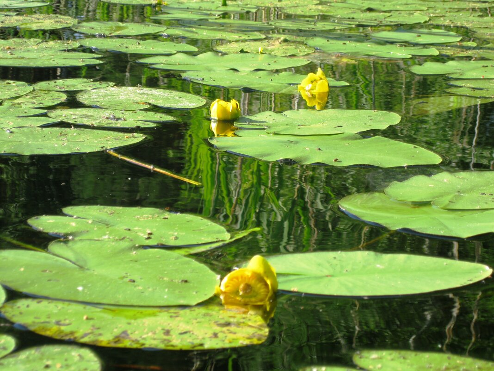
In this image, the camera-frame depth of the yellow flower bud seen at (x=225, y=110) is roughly 1327 mm.
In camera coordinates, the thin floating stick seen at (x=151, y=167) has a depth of 1131 mm.
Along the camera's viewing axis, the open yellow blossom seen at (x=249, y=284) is 846 mm out.
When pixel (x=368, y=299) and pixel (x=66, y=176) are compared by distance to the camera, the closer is pixel (x=368, y=299).
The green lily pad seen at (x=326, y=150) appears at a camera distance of 1191 mm.
